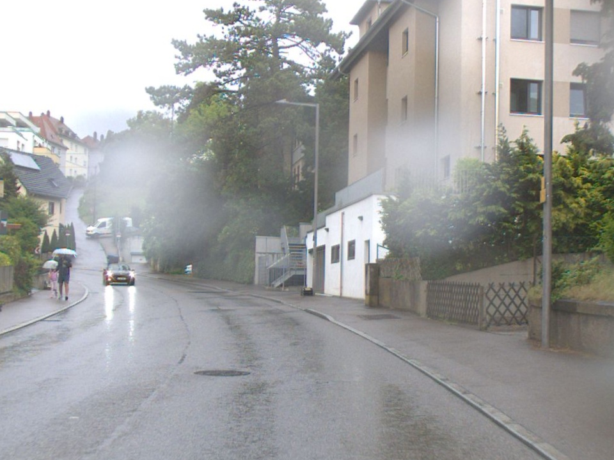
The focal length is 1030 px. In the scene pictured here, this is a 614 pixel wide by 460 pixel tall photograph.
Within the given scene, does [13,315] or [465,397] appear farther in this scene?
[13,315]

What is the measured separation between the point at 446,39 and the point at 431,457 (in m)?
35.6

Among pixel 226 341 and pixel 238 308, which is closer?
pixel 226 341

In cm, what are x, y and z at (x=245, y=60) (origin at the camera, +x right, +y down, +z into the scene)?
(-384, -1010, 6516)

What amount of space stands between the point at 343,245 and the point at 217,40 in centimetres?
3365

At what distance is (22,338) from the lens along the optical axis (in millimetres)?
20919

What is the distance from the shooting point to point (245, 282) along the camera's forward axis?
212ft

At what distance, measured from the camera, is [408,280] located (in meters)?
29.0

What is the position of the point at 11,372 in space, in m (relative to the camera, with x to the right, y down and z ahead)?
(-4.08, 1.89, 14.49)

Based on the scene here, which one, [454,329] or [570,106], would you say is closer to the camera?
[454,329]

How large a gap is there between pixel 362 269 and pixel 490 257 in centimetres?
1222

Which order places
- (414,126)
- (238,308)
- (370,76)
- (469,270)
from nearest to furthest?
(469,270), (238,308), (414,126), (370,76)

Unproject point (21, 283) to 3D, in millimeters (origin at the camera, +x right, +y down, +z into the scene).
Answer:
(-10461, 1890, 38510)

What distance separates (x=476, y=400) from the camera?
11418 mm

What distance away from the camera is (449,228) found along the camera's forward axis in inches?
1065

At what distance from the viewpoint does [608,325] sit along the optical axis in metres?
14.9

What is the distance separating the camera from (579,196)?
26586 millimetres

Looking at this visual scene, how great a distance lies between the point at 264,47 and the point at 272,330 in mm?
46226

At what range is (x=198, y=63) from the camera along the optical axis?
68.1m

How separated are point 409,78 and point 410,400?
33.6m

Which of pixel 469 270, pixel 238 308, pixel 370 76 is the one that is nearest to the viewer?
pixel 469 270

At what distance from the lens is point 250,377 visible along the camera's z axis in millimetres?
14067

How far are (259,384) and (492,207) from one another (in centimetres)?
1392
